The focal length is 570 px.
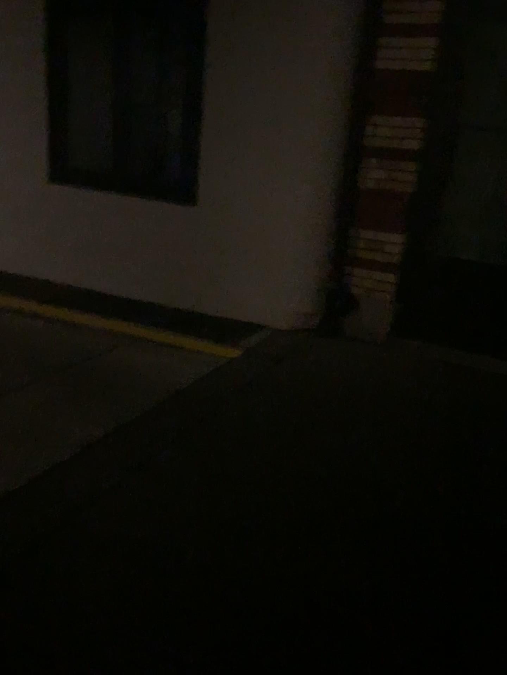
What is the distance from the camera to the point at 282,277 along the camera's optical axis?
4.31 metres

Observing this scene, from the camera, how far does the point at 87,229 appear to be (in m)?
4.93

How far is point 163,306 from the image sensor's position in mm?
4785

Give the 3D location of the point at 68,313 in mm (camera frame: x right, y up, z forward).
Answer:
(-1450, 129, 4461)

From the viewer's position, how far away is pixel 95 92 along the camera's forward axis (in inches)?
182

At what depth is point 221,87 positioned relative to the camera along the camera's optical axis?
4.14 meters

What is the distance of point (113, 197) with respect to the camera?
15.7 ft

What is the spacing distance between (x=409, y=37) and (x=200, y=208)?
1.89m

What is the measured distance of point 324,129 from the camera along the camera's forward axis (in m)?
3.88

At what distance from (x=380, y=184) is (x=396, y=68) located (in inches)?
29.3

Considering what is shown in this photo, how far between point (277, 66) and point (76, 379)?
8.23 feet

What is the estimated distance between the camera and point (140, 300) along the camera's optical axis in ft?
16.0

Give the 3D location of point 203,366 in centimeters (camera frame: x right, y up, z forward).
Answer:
(-31, -23, 357)

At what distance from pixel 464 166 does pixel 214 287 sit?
2071mm

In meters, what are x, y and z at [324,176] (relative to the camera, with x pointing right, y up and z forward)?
(0.51, 1.08, 3.98)

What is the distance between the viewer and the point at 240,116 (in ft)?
13.5
